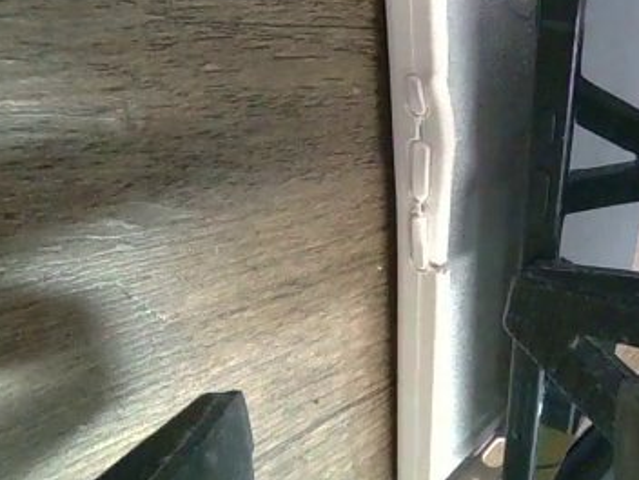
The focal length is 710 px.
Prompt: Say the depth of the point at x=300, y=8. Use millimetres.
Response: 105 millimetres

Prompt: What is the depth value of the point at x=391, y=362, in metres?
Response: 0.156 metres

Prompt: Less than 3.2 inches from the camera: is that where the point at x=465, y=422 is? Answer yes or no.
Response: no

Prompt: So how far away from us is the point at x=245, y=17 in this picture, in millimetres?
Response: 99 millimetres

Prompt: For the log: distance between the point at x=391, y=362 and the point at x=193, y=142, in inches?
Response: 3.0 inches

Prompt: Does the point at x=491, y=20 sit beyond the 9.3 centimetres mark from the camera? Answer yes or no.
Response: yes

